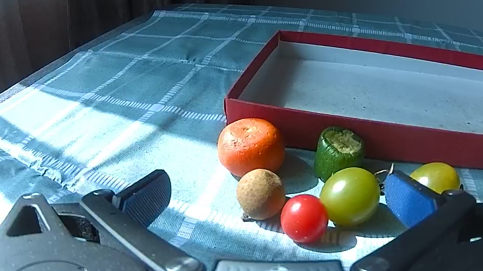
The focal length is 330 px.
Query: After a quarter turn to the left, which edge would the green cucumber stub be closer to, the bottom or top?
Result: Top
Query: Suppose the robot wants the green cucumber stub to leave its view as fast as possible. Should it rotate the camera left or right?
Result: Left
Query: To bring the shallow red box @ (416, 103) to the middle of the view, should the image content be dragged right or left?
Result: Left
